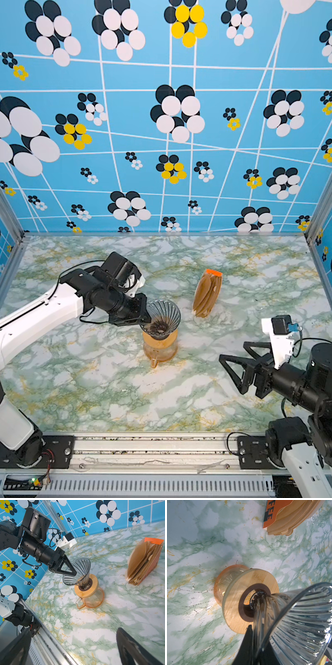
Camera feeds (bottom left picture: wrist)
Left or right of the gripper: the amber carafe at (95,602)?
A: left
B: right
B

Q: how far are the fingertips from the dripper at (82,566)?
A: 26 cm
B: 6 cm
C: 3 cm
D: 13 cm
A

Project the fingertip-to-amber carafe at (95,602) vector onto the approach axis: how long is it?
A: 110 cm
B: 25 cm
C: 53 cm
B

